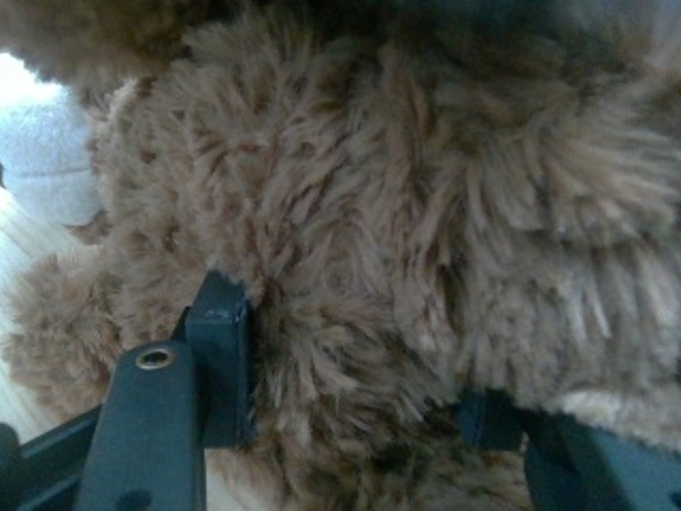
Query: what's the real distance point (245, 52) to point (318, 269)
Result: As the crow flies, point (245, 52) to point (318, 269) is 1.5 inches.
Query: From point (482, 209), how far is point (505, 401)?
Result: The segment joining point (482, 209) and point (505, 401) has a length of 1.2 inches.
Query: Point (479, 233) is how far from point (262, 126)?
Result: A straight line from point (262, 126) to point (479, 233) would be 1.5 inches long.
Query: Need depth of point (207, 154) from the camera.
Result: Point (207, 154) appears at a camera distance of 3.1 inches.
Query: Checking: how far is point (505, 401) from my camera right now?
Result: From the lens, point (505, 401) is about 2.8 inches away.
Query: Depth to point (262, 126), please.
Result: The camera depth at point (262, 126) is 3.0 inches.
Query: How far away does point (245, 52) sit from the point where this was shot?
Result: The camera sees point (245, 52) at a depth of 3.0 inches.
